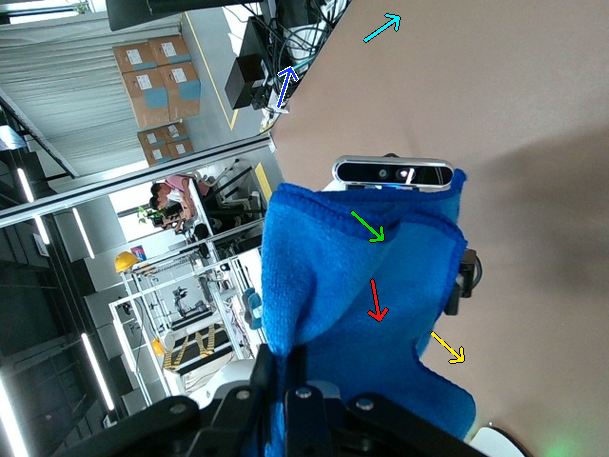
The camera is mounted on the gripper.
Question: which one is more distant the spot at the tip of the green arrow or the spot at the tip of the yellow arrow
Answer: The spot at the tip of the yellow arrow is the more distant one.

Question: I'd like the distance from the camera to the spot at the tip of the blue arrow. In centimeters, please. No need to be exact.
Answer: I'd say 105 cm.

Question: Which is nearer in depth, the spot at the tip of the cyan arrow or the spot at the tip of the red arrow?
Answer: Pretty sure it's the spot at the tip of the red arrow.

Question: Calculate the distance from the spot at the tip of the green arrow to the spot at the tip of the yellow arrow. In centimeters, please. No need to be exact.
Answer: About 79 cm apart.

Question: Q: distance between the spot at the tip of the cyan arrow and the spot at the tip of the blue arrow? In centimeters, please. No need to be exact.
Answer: 47 cm

